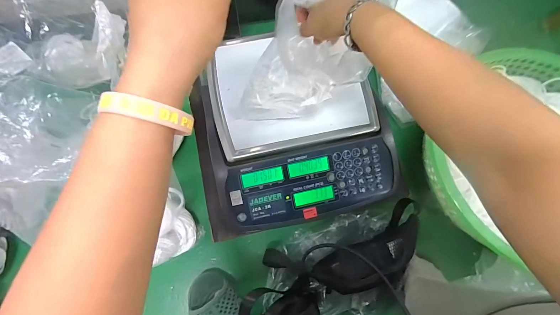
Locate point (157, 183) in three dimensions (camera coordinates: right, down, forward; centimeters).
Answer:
(-7.9, 1.6, 17.7)

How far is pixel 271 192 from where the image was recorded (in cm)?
50.6

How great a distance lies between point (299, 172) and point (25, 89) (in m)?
0.40

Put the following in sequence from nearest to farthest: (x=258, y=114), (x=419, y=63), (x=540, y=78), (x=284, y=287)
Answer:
(x=419, y=63)
(x=258, y=114)
(x=284, y=287)
(x=540, y=78)

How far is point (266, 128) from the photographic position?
49.7 centimetres

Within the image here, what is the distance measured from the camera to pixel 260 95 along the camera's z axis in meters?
0.43

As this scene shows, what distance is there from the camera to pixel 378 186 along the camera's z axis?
534 mm

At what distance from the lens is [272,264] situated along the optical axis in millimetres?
519

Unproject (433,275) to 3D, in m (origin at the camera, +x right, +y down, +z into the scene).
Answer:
(0.298, 0.228, 0.535)

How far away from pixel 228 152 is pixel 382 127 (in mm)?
288

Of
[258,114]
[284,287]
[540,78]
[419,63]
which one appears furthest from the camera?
[540,78]

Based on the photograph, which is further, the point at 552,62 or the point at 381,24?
the point at 552,62

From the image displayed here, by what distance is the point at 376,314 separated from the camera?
53.3cm

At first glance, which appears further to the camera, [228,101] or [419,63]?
[228,101]

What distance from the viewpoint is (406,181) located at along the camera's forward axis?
2.006 feet

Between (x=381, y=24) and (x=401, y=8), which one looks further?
(x=401, y=8)

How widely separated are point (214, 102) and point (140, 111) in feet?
1.21

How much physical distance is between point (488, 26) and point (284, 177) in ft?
3.04

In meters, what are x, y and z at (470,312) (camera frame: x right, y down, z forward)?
(0.241, 0.196, 0.349)

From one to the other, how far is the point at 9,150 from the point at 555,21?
1179 millimetres

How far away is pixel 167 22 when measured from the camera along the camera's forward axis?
15.3cm

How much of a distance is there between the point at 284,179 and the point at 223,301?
24.8 cm

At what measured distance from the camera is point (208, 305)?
505mm
